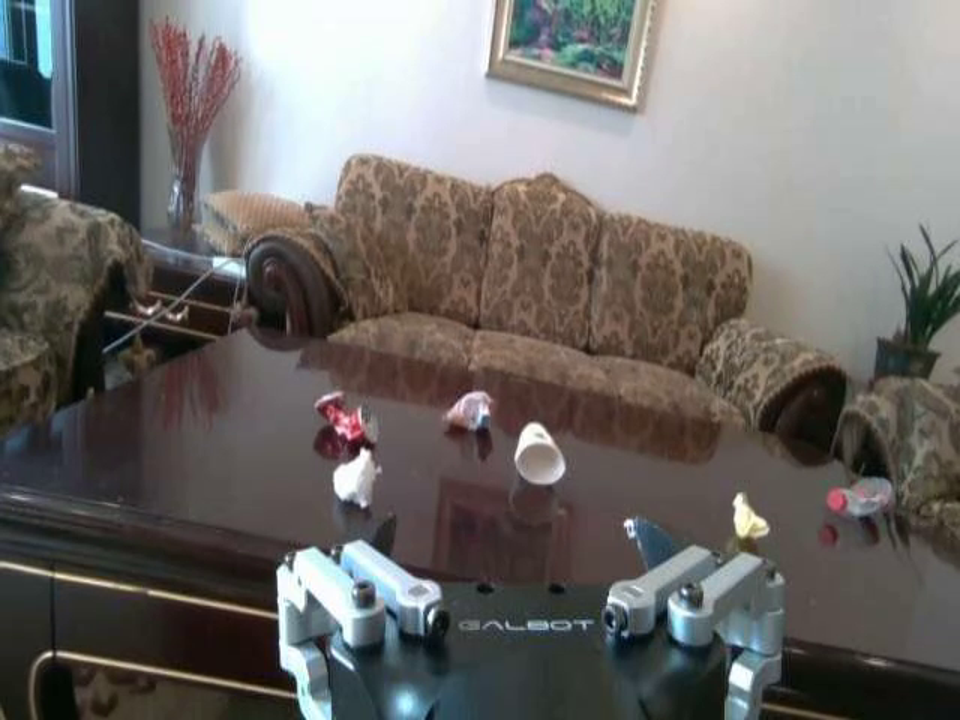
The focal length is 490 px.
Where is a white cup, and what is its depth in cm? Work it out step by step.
Location: (537, 455)
Opposite edges: (516, 466), (558, 446)
Size in the image = √((558 − 516)² + (466 − 446)²) = 47 px
Real size ≈ 7.9 cm
Distance = focal length × real size ÷ size in the image = 490 × 7.9 ÷ 47 = 82.4 cm
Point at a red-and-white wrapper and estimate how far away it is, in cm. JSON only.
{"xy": [342, 420], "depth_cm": 87.1}
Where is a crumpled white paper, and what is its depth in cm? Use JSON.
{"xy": [359, 479], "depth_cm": 68.2}
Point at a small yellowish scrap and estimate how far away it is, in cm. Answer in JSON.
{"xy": [749, 519], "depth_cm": 83.0}
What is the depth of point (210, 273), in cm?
189.9
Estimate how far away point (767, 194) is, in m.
2.618
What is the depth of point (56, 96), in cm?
220.5
